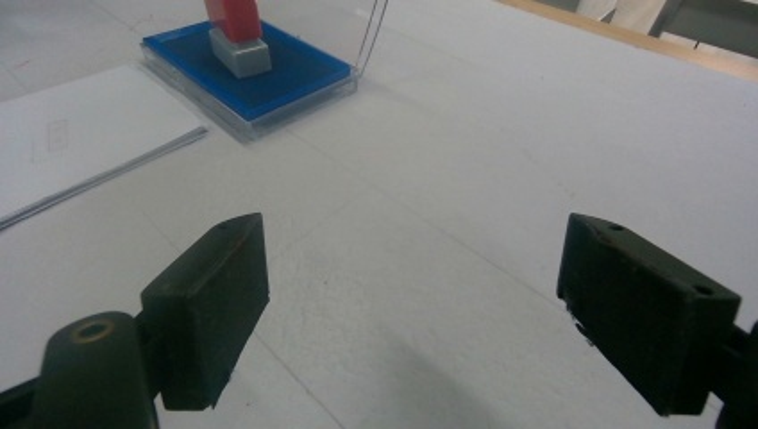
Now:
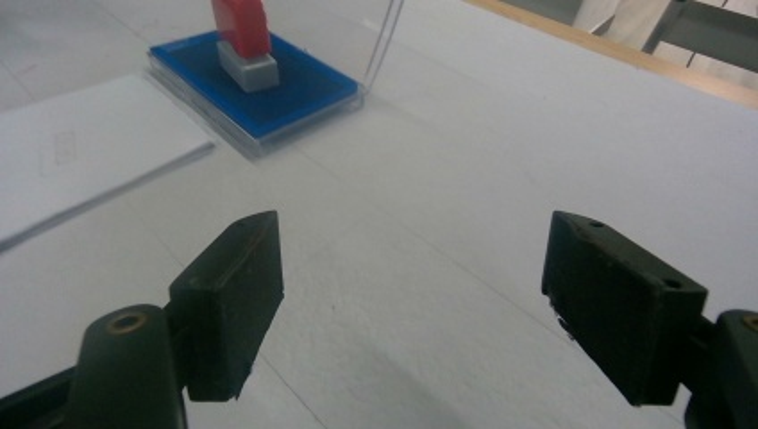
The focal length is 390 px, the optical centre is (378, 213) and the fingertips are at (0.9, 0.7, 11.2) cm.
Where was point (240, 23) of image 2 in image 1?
[230, 9]
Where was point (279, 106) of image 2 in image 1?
[271, 90]
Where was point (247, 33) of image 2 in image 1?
[237, 17]
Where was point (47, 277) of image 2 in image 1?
[37, 260]
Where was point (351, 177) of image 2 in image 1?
[345, 158]
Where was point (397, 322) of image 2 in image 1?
[392, 296]
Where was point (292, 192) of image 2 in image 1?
[285, 173]
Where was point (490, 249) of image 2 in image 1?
[490, 225]
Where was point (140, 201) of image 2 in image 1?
[132, 184]
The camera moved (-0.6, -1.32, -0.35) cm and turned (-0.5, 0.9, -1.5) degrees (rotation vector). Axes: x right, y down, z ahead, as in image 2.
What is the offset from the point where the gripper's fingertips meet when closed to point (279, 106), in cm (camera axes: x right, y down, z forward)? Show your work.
Match in image 1: (271, 90)
Lens distortion: small
Corrected for the turn = (271, 90) rotated by (0.5, -0.9, 1.5) degrees = (267, 83)
Parallax in y = 83 − 106 = -23 px
Pixels from centre = 83 − 213 = -130 px
Depth = (focal length × move down − pixels from centre × move ahead) ÷ parallax = (390 × (-1.32) − (-130) × (-0.35)) ÷ (-23) = (-514.8 − 45.5) ÷ (-23) = -560.3 ÷ (-23) = 24.4 cm
Right of the camera = (x − centre x) × depth ÷ focal length = (279 − 378) × 24.4 ÷ 390 = -6.2 cm
Down from the camera = (y − centre y) × depth ÷ focal length = (106 − 213) × 24.4 ÷ 390 = -6.7 cm
Offset = (right, down, depth) − fingertips = (-6.2, -6.7, 24.4) − (0.9, 0.7, 11.2) = (-7.1, -7.4, 13.2) cm
Would the fingertips close on that exact spot? no
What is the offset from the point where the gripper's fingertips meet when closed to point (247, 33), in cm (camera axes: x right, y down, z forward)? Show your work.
Match in image 1: (237, 17)
Lens distortion: small
Corrected for the turn = (237, 17) rotated by (0.5, -0.9, 1.5) degrees = (235, 8)
Parallax in y = 8 − 33 = -25 px
Pixels from centre = 8 − 213 = -205 px
Depth = (focal length × move down − pixels from centre × move ahead) ÷ parallax = (390 × (-1.32) − (-205) × (-0.35)) ÷ (-25) = (-514.8 − 71.75) ÷ (-25) = -586.55 ÷ (-25) = 23.5 cm
Right of the camera ≈ -7.9 cm
Down from the camera ≈ -11.0 cm
Offset = (right, down, depth) − fingertips = (-7.9, -11.0, 23.5) − (0.9, 0.7, 11.2) = (-8.8, -11.7, 12.3) cm
Would the fingertips close on that exact spot? no
